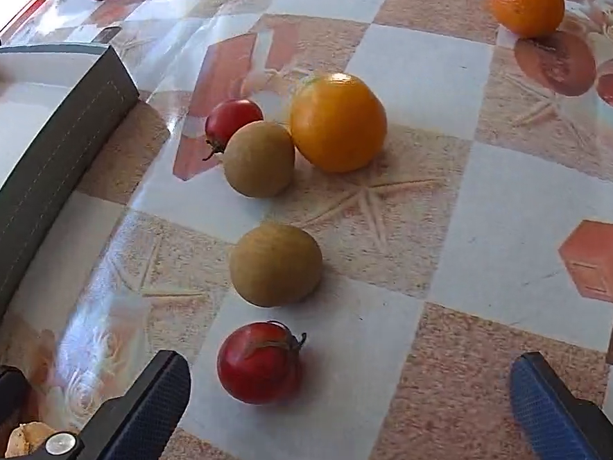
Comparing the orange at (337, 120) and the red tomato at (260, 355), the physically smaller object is the red tomato.
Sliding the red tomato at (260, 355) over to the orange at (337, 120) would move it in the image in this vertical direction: up.
